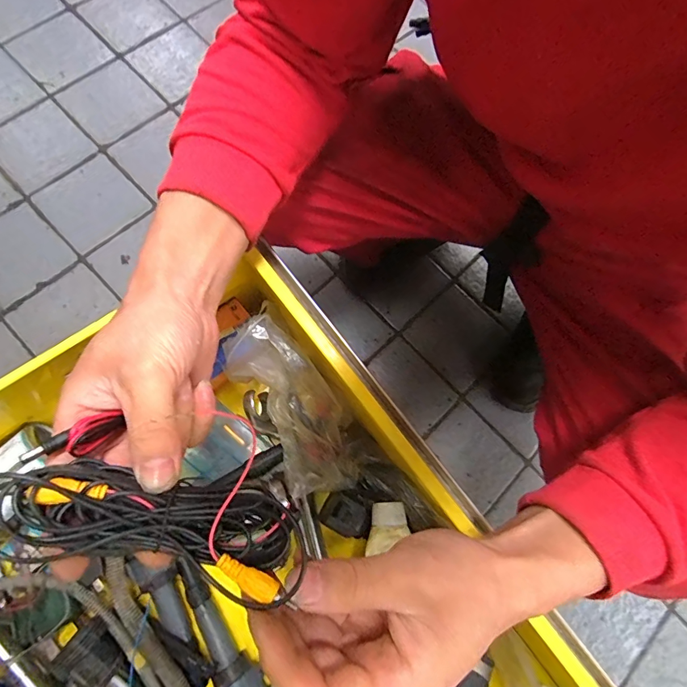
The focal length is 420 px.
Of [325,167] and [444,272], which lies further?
[444,272]

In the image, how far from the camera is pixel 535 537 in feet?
0.836

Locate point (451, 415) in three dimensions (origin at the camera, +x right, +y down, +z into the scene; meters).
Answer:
(0.188, 0.126, 0.734)

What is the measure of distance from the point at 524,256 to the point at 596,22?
29.3 cm

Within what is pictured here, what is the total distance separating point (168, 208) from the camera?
0.293 meters

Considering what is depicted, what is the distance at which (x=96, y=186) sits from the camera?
2.537ft

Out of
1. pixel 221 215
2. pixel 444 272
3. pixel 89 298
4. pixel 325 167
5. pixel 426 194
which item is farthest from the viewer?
pixel 444 272

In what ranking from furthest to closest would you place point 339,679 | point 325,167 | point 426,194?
point 426,194, point 325,167, point 339,679

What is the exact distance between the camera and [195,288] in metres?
0.287

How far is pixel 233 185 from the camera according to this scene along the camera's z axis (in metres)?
0.319

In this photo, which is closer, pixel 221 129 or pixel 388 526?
pixel 221 129

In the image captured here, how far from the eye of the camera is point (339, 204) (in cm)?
43.9

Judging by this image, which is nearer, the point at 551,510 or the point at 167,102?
the point at 551,510

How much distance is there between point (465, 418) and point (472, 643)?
0.554 m

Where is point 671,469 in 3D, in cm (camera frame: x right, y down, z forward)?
(21.5, 8.3, 27.5)

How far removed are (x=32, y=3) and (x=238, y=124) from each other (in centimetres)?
94.7

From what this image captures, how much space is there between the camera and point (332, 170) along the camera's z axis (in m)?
0.407

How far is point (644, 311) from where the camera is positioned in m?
0.422

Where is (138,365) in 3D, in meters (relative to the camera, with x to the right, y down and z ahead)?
(-0.114, 0.012, 0.233)

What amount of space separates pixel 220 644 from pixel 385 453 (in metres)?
0.239

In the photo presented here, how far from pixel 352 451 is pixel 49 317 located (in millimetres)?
588

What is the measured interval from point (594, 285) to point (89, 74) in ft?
3.223

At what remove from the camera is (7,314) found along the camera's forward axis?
699 mm
